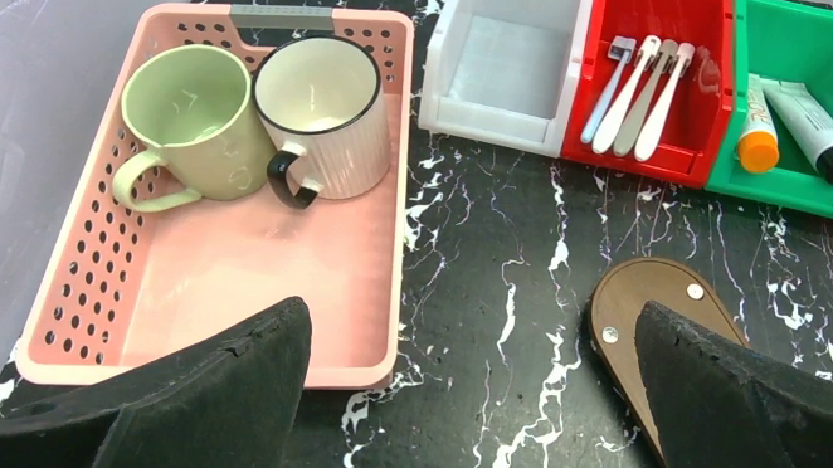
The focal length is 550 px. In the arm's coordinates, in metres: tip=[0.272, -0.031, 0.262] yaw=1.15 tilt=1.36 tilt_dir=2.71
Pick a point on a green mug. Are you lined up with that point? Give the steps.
Green mug: at (189, 111)
Going straight down, the gripper lands at: (451, 443)
Offset right in the image ≈ -0.209 m
Offset up in the image ≈ 0.232 m
Image right, in the arm's axes = (cos(yaw), sin(yaw)) = (cos(1.15), sin(1.15)) = (0.408, 0.913)
Image up, in the arm's axes = (-sin(yaw), cos(yaw)) = (-0.913, 0.408)
Move = offset right × image right + offset up × image up = -0.209 × (0.408, 0.913) + 0.232 × (-0.913, 0.408) = (-0.297, -0.096) m
New position = tip + move = (0.272, -0.031) + (-0.297, -0.096) = (-0.025, -0.127) m
Distance to move = √((-0.297)² + (-0.096)²) = 0.312 m
Lined up (within 0.02 m)? 0.312 ≥ 0.02, so no
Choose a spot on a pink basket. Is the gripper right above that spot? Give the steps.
Pink basket: at (159, 277)
Going straight down, the gripper lands at: (451, 443)
Offset right in the image ≈ -0.220 m
Offset up in the image ≈ 0.113 m
Image right, in the arm's axes = (cos(yaw), sin(yaw)) = (cos(1.15), sin(1.15)) = (0.408, 0.913)
Image up, in the arm's axes = (-sin(yaw), cos(yaw)) = (-0.913, 0.408)
Move = offset right × image right + offset up × image up = -0.220 × (0.408, 0.913) + 0.113 × (-0.913, 0.408) = (-0.193, -0.155) m
New position = tip + move = (0.272, -0.031) + (-0.193, -0.155) = (0.079, -0.186) m
Distance to move = √((-0.193)² + (-0.155)²) = 0.248 m
Lined up (within 0.02 m)? 0.248 ≥ 0.02, so no
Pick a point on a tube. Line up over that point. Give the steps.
Tube: at (826, 145)
Going straight down, the gripper lands at: (451, 443)
Offset right in the image ≈ 0.288 m
Offset up in the image ≈ 0.216 m
Image right, in the arm's axes = (cos(yaw), sin(yaw)) = (cos(1.15), sin(1.15)) = (0.408, 0.913)
Image up, in the arm's axes = (-sin(yaw), cos(yaw)) = (-0.913, 0.408)
Move = offset right × image right + offset up × image up = 0.288 × (0.408, 0.913) + 0.216 × (-0.913, 0.408) = (-0.080, 0.351) m
New position = tip + move = (0.272, -0.031) + (-0.080, 0.351) = (0.192, 0.320) m
Distance to move = √((-0.080)² + 0.351²) = 0.360 m
Lined up before moving (within 0.02 m)? 0.360 ≥ 0.02, so no
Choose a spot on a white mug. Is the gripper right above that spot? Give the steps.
White mug: at (318, 98)
Going straight down, the gripper lands at: (451, 443)
Offset right in the image ≈ -0.107 m
Offset up in the image ≈ 0.234 m
Image right, in the arm's axes = (cos(yaw), sin(yaw)) = (cos(1.15), sin(1.15)) = (0.408, 0.913)
Image up, in the arm's axes = (-sin(yaw), cos(yaw)) = (-0.913, 0.408)
Move = offset right × image right + offset up × image up = -0.107 × (0.408, 0.913) + 0.234 × (-0.913, 0.408) = (-0.257, -0.002) m
New position = tip + move = (0.272, -0.031) + (-0.257, -0.002) = (0.015, -0.033) m
Distance to move = √((-0.257)² + (-0.002)²) = 0.257 m
Lined up (within 0.02 m)? 0.257 ≥ 0.02, so no
